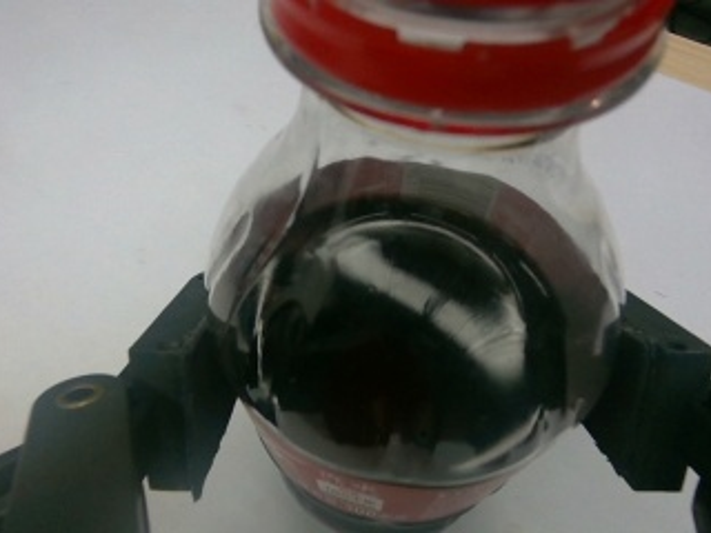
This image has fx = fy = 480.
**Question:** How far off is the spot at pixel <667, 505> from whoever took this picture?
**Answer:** 15.5 centimetres, roughly.

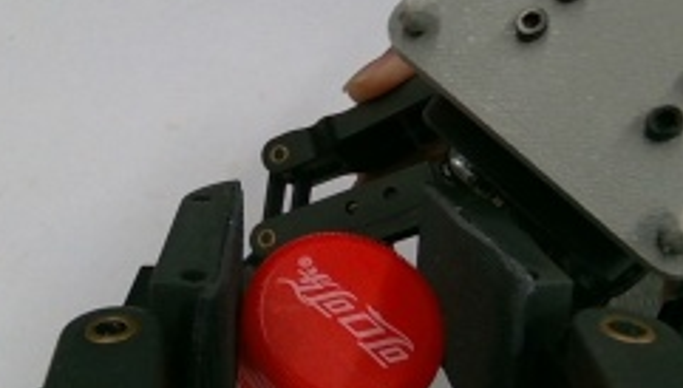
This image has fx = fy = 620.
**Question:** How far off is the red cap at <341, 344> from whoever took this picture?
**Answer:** 8.8 centimetres, roughly.

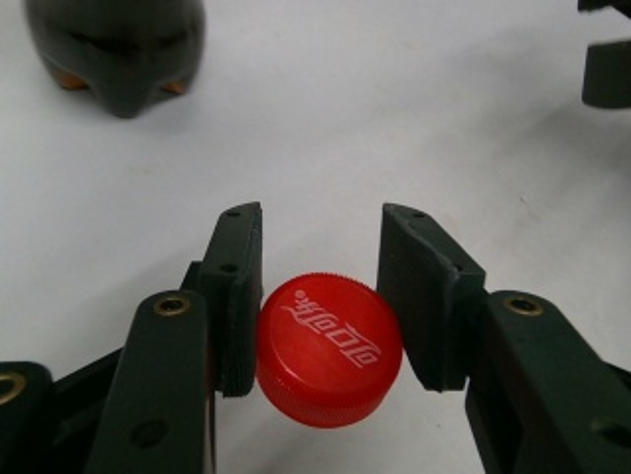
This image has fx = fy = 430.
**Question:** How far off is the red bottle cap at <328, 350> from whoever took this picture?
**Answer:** 8.7 centimetres, roughly.

